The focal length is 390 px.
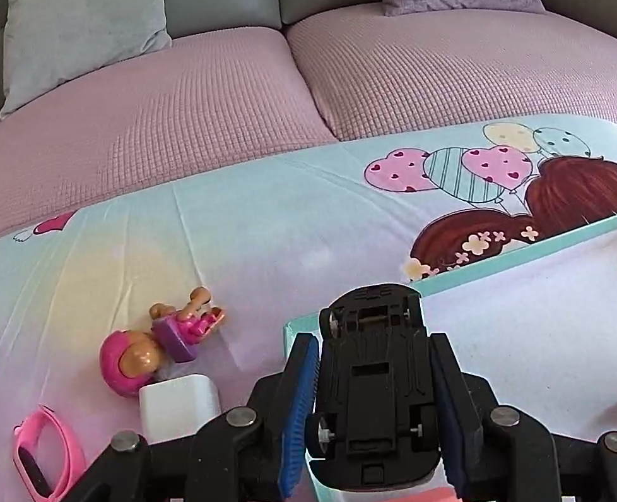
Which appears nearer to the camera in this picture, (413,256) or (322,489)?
(322,489)

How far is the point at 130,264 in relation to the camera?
0.888 feet

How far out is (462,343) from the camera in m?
0.20

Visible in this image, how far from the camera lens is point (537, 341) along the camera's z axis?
185 mm

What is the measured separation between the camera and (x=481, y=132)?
0.33 metres

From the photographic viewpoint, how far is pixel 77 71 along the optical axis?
59.4 cm

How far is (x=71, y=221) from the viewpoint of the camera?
1.055ft

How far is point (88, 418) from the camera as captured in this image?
19.5 cm

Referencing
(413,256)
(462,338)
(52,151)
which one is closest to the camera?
(462,338)

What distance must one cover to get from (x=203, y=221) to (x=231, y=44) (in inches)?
19.07

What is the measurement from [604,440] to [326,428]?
0.07m

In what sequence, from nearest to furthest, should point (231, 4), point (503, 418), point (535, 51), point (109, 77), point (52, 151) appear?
point (503, 418), point (52, 151), point (535, 51), point (109, 77), point (231, 4)

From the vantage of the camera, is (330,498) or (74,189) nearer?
(330,498)

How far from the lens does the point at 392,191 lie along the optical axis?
0.28 meters

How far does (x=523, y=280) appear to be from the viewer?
20.9cm

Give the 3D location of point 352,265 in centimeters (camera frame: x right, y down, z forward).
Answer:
(2.8, 0.9, 24.5)

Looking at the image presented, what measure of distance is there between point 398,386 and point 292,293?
146 millimetres

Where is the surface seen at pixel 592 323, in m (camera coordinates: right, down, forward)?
(0.167, 0.045, 0.183)

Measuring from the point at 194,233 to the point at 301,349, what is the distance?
19.7 centimetres

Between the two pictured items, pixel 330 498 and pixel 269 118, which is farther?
pixel 269 118

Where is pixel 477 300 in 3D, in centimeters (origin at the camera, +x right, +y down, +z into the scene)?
(9.7, 2.9, 20.8)

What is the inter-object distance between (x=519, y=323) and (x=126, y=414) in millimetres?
235

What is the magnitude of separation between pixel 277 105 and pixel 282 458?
1.386 ft
